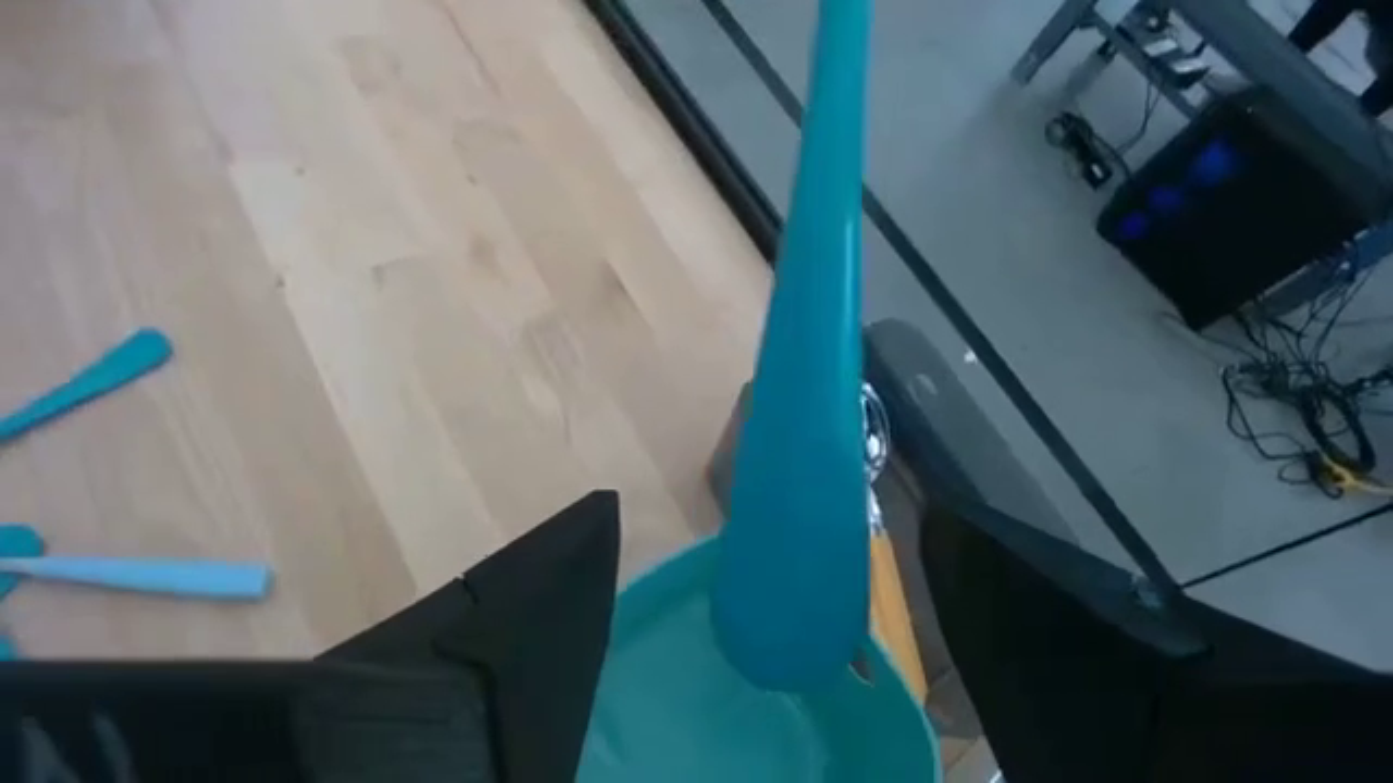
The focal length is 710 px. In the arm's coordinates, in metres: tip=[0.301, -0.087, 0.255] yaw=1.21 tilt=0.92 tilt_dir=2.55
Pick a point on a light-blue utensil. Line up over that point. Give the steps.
Light-blue utensil: pixel (810, 403)
Where the gripper would land: (768, 516)
Offset right in the picture ≈ -0.003 m
Offset up in the picture ≈ 0.006 m
Picture right, in the arm's axes = (cos(yaw), sin(yaw)) = (cos(1.21), sin(1.21)) = (0.353, 0.936)
Picture up, in the arm's axes = (-sin(yaw), cos(yaw)) = (-0.936, 0.353)
Move = offset right × picture right + offset up × picture up = -0.003 × (0.353, 0.936) + 0.006 × (-0.936, 0.353) = (-0.007, -0.001) m
Goal = tip + move = (0.301, -0.087) + (-0.007, -0.001) = (0.294, -0.088) m
Length of the move = √((-0.007)² + (-0.001)²) = 0.007 m
Lined up already (within 0.02 m)? 0.007 < 0.02, so yes
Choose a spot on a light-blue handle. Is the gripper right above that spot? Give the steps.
Light-blue handle: pixel (142, 351)
Where the gripper would land: (768, 516)
Offset right in the picture ≈ -0.226 m
Offset up in the picture ≈ 0.156 m
Picture right, in the arm's axes = (cos(yaw), sin(yaw)) = (cos(1.21), sin(1.21)) = (0.353, 0.936)
Picture up, in the arm's axes = (-sin(yaw), cos(yaw)) = (-0.936, 0.353)
Move = offset right × picture right + offset up × picture up = -0.226 × (0.353, 0.936) + 0.156 × (-0.936, 0.353) = (-0.226, -0.156) m
Goal = tip + move = (0.301, -0.087) + (-0.226, -0.156) = (0.075, -0.243) m
Length of the move = √((-0.226)² + (-0.156)²) = 0.275 m
Lined up (within 0.02 m)? 0.275 ≥ 0.02, so no
